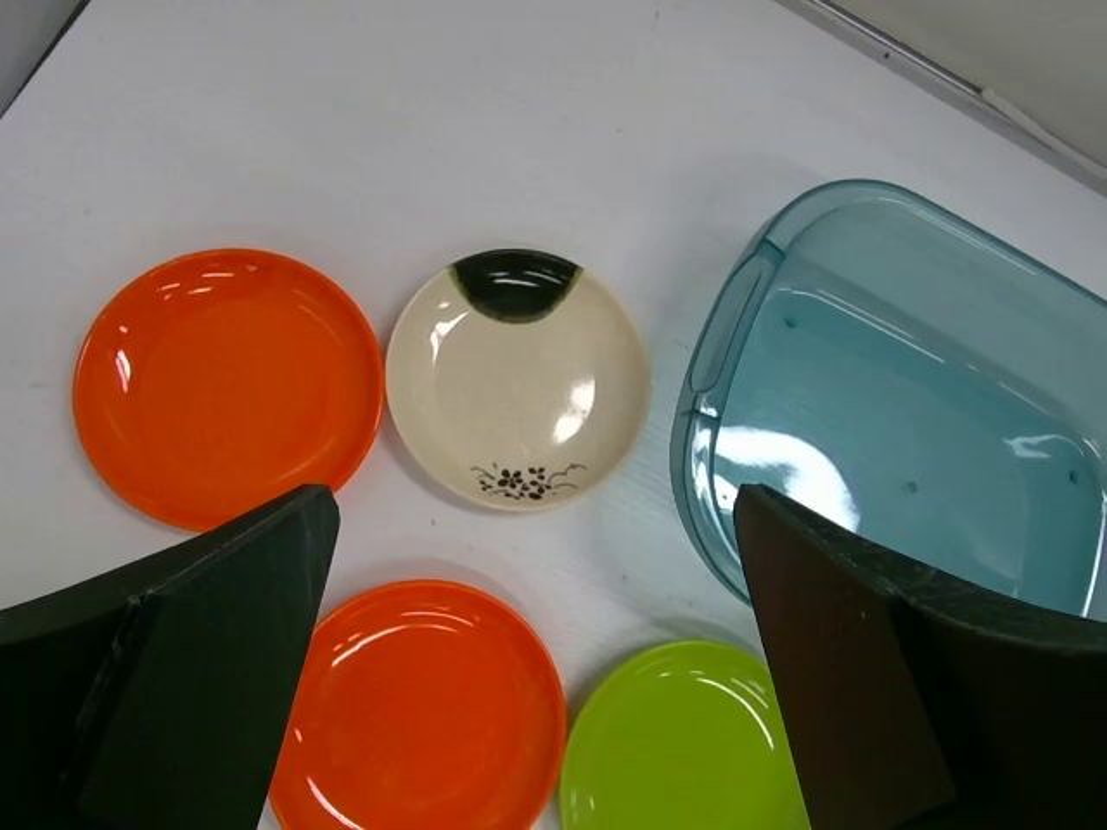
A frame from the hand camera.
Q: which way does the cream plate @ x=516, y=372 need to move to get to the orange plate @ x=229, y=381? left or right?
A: left
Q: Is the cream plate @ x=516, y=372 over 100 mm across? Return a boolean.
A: true
